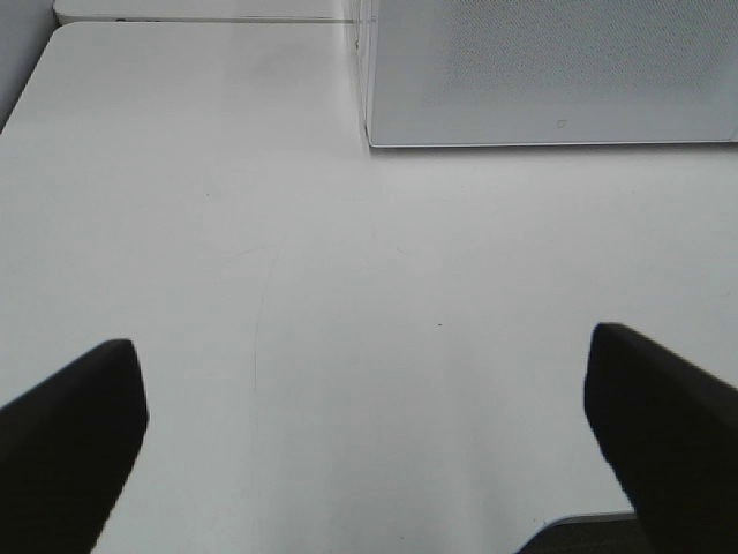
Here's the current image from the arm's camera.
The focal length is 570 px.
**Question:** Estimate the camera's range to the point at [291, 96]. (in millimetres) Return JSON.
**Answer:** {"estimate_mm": 582}

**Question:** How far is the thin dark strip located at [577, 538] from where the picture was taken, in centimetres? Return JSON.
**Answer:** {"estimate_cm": 32.0}

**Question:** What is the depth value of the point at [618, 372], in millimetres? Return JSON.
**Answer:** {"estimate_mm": 110}

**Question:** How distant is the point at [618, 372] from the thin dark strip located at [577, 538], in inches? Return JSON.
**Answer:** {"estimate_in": 10.3}

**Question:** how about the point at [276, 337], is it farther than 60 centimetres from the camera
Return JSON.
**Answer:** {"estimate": false}

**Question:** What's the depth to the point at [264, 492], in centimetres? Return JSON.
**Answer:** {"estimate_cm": 32.8}

